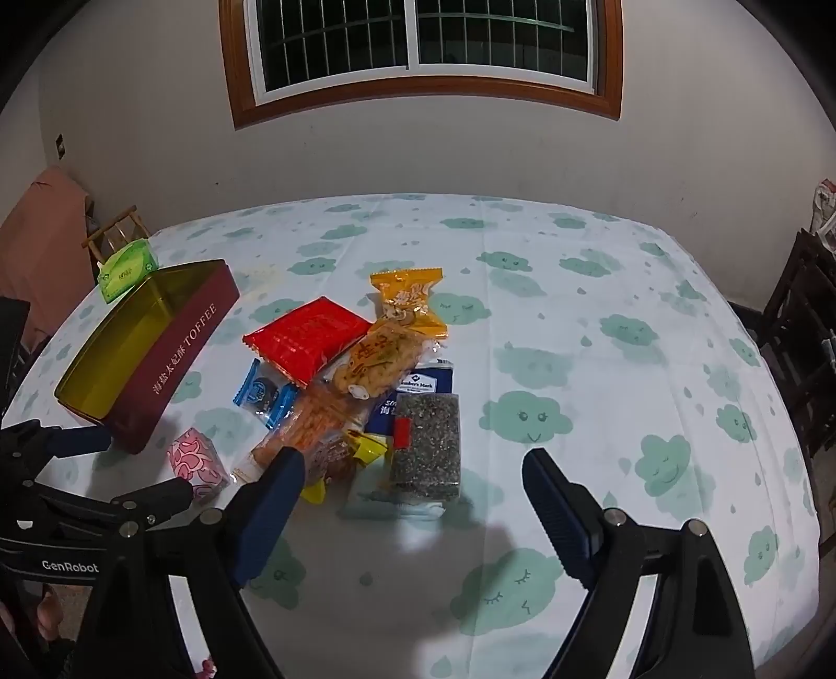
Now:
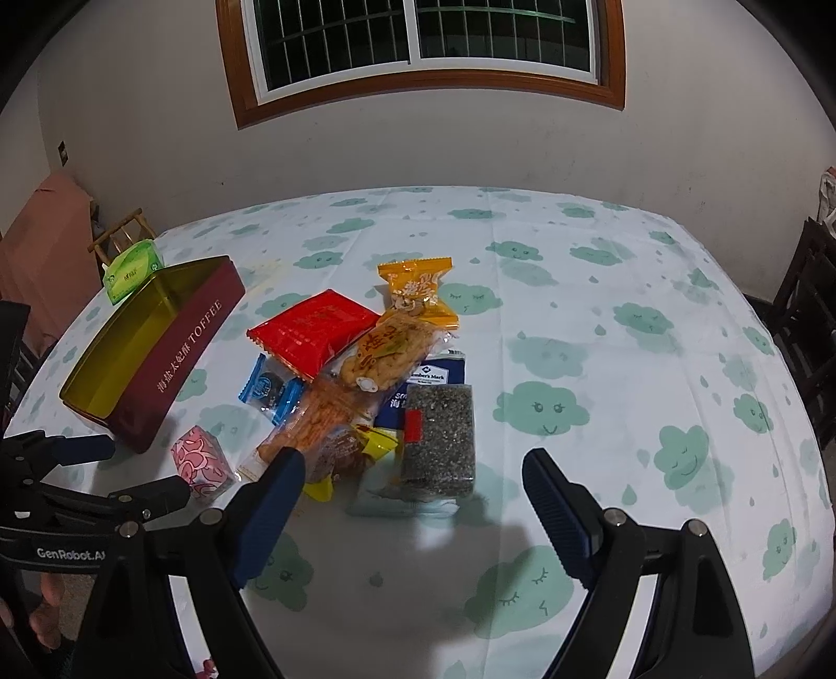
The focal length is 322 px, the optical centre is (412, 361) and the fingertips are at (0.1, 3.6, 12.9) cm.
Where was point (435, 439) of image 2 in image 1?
[422, 446]
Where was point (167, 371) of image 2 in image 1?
[163, 373]
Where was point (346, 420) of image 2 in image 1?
[338, 425]
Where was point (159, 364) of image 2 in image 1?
[154, 367]
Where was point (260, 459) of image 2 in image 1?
[255, 462]
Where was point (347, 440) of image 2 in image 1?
[339, 445]
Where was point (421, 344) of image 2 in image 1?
[411, 353]
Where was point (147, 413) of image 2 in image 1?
[142, 415]
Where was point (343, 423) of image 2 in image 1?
[335, 429]
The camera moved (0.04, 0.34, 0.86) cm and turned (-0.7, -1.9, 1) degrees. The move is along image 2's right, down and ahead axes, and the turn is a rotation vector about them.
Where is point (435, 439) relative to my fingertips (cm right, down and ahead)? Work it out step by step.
In image 1: (422, 446)
Lens distortion: small
With the camera's turn undone = (422, 446) rotated by (0.7, 1.9, -1) degrees = (434, 442)
Shift in y = 442 − 439 = 3 px, too small to triangulate
Depth ≈ 15.6 cm
Right of the camera = (x − centre x) × depth ÷ focal length = (435 − 412) × 15.6 ÷ 322 = 1.1 cm
Down from the camera = (y − centre y) × depth ÷ focal length = (439 − 361) × 15.6 ÷ 322 = 3.8 cm
Offset = (right, down, depth) − fingertips = (1.1, 3.8, 15.6) − (0.1, 3.6, 12.9) = (1.0, 0.2, 2.7) cm
Between the fingers? no
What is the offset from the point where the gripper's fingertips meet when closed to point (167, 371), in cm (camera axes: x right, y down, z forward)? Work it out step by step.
In image 1: (163, 373)
Lens distortion: too large to triangulate
Depth ≈ 23.4 cm
Right of the camera ≈ -22.6 cm
Down from the camera ≈ 0.9 cm
Offset = (right, down, depth) − fingertips = (-22.6, 0.9, 23.4) − (0.1, 3.6, 12.9) = (-22.7, -2.7, 10.5) cm
Between the fingers? no
